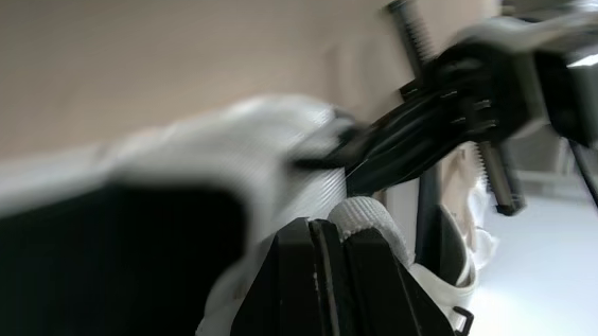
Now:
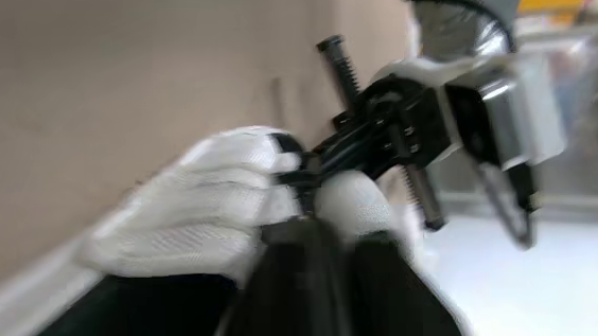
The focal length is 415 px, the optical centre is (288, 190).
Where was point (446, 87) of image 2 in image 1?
[534, 53]
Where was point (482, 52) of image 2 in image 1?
[585, 9]
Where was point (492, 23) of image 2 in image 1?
out of view
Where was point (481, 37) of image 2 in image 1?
out of view
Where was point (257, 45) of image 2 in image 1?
[307, 9]
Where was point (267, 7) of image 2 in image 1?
out of view
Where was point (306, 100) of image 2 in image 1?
[366, 71]
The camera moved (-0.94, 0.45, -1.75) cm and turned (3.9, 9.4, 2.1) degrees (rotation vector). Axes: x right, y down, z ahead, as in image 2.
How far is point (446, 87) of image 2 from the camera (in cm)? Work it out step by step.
Match in image 1: (534, 53)
Lens distortion: small
Corrected for the turn = (534, 53) rotated by (-3.9, -9.4, -2.1) degrees = (442, 86)
Parallax in x = 442 - 446 = -4 px, too small to triangulate
Estimated depth ≈ 19.9 cm
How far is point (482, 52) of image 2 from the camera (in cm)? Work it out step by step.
Match in image 1: (585, 9)
Lens distortion: too large to triangulate
Estimated depth ≈ 25.2 cm
